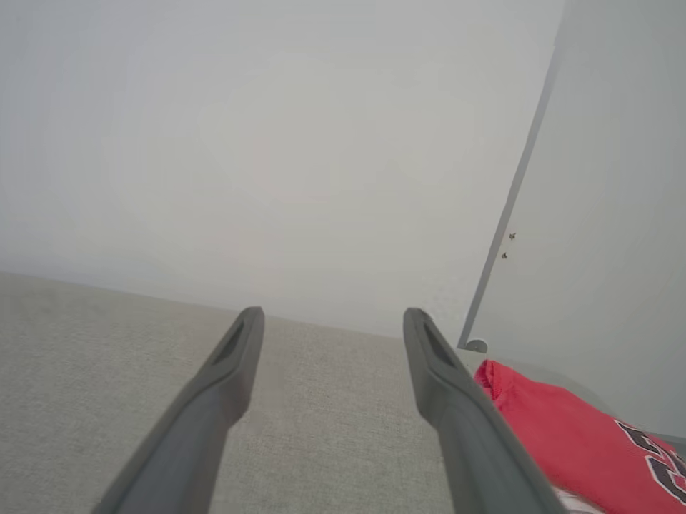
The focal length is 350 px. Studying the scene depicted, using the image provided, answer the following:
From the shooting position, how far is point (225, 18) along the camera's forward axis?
473 millimetres

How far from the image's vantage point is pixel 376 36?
1.593ft

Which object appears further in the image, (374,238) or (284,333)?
(374,238)

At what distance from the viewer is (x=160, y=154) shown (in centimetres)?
56.2

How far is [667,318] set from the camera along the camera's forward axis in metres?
0.715

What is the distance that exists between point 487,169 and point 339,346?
1.187 ft

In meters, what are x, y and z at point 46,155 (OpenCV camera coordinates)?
(-0.504, -0.173, 0.568)

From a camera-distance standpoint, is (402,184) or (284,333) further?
(402,184)

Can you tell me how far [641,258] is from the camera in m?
0.683

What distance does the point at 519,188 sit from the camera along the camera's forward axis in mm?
652

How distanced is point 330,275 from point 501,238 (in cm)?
33.1

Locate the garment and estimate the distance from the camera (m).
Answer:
(577, 438), 0.287 m

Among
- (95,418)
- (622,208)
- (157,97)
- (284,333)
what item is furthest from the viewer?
(622,208)

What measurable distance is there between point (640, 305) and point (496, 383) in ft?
1.886

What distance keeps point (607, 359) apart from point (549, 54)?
625 millimetres

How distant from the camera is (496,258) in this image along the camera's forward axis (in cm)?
70.0

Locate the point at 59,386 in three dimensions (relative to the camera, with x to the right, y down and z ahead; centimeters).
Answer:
(-24.4, 11.2, 28.9)

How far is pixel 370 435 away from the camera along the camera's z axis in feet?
0.978
